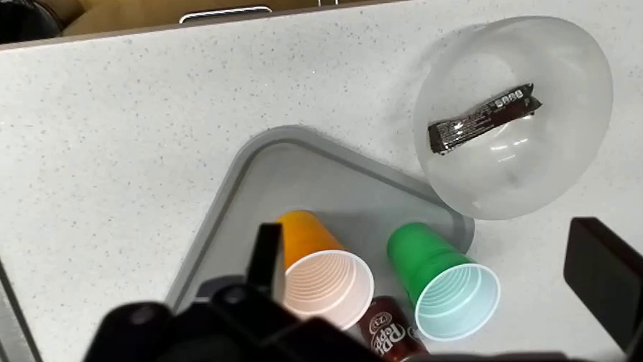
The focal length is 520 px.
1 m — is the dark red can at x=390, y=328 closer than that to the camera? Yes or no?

Yes

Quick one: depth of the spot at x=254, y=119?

0.513 m

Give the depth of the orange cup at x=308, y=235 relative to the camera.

0.495 m

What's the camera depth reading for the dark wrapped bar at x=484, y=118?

0.562 m

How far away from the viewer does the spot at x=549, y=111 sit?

0.565 m

